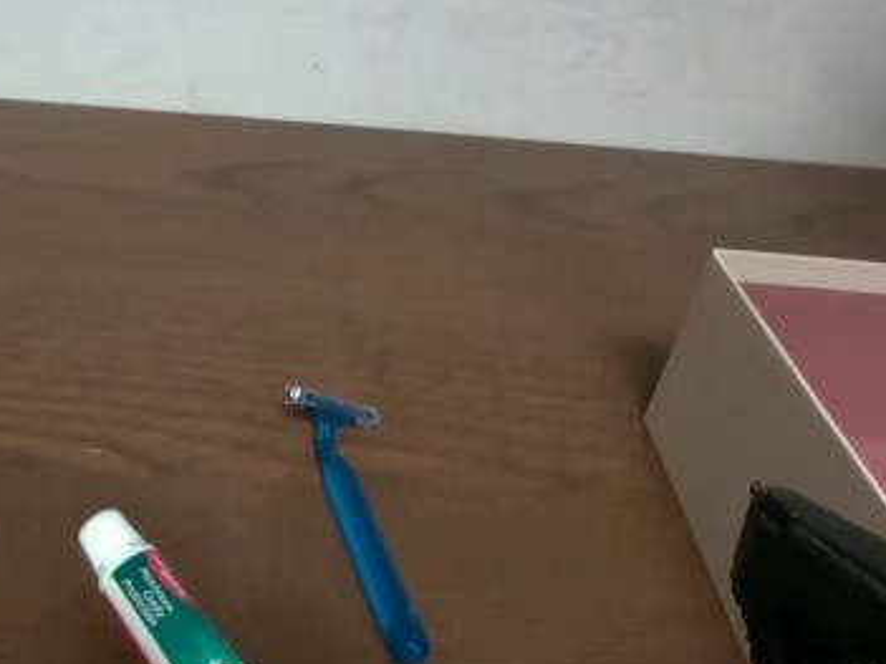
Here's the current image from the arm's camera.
the toothpaste tube at (112, 544) lateral position vs fingertips (inches) = 2.7 to the left
gripper advance needed to reach the blue razor at (336, 412) (inches) = 8.4
gripper approach distance the toothpaste tube at (112, 544) (inches) = 4.9
Tool tip up/down in camera frame to the toothpaste tube at (112, 544) = down
